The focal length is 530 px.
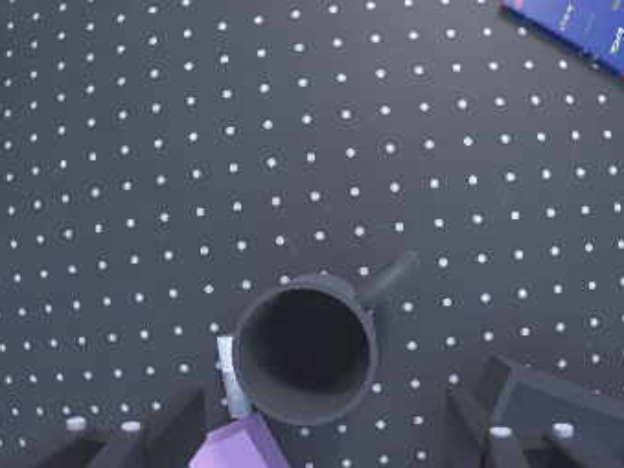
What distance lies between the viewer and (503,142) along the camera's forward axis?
1.012 ft

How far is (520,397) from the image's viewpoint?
0.300 m

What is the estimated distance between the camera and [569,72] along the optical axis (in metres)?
0.306

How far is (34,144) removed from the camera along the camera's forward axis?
1.107ft

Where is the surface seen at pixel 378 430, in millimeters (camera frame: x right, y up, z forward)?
(40, -120, 310)

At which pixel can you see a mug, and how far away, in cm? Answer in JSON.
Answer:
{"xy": [313, 343], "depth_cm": 31.2}

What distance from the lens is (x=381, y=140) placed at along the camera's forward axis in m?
0.315

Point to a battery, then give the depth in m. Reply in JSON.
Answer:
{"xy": [232, 391], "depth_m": 0.305}

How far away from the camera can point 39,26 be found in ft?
1.118

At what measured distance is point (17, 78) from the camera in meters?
0.341

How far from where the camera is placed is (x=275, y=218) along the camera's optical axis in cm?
32.0

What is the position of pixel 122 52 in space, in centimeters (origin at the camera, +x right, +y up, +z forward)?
(-12.8, 12.4, 33.3)
